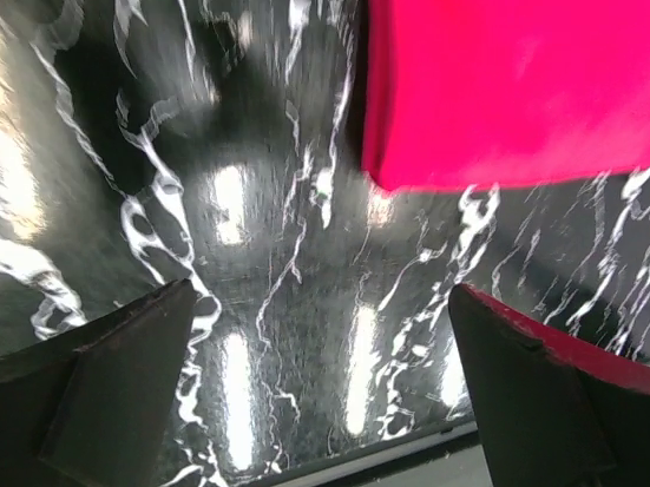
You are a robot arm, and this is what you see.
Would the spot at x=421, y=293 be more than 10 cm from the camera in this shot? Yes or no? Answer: Yes.
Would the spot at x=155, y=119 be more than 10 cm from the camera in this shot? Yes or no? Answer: Yes.
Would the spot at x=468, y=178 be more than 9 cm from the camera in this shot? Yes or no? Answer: Yes.
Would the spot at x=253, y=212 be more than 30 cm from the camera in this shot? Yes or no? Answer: No.
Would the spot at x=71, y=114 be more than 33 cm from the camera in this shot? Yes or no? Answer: No.
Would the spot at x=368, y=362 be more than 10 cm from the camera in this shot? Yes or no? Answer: Yes.
